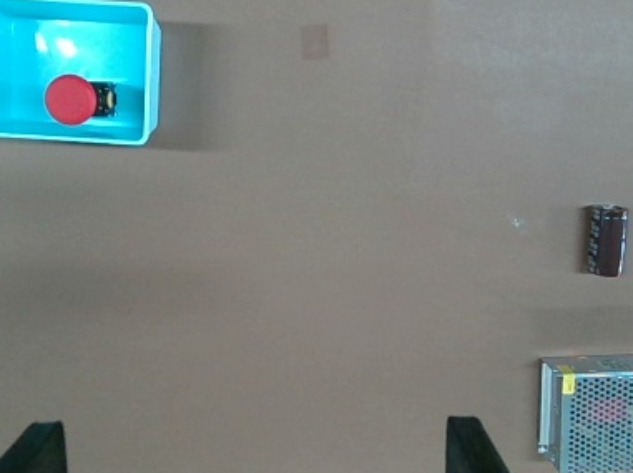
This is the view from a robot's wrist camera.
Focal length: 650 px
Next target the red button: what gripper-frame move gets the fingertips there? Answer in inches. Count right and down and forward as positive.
-6.6, -4.1, +13.2
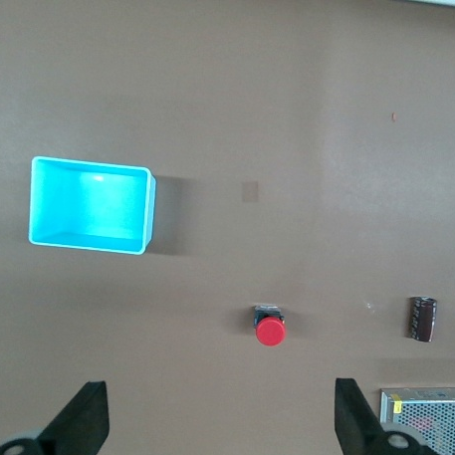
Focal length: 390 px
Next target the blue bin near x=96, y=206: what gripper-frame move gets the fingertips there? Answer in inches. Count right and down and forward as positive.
-8.1, -3.2, +15.4
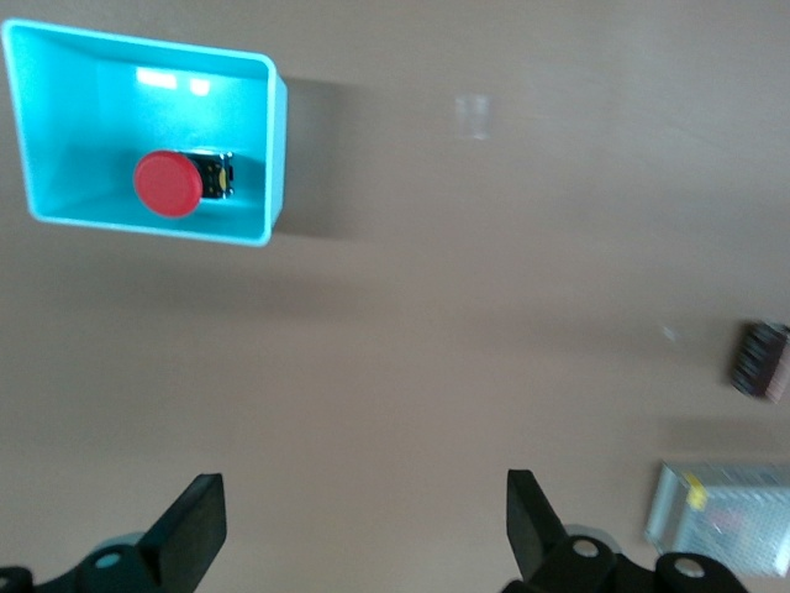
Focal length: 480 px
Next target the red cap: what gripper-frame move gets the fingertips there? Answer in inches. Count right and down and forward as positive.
-4.9, -4.7, +4.9
